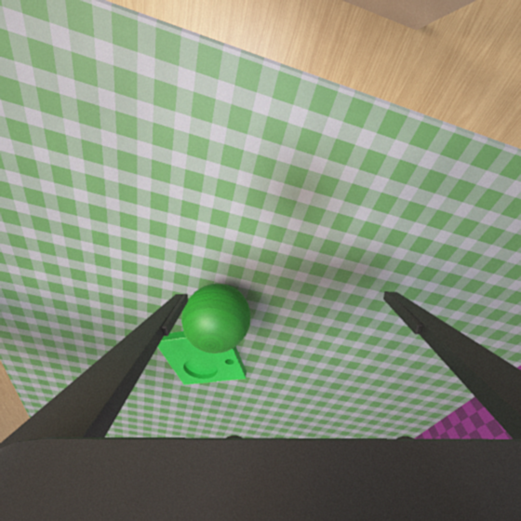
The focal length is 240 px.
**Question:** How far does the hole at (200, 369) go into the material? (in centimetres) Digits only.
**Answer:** 0.6

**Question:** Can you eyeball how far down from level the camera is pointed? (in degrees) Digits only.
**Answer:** 57

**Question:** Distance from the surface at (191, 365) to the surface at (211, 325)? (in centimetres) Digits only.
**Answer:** 16.2

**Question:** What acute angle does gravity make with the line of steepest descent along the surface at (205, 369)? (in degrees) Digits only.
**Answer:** 88

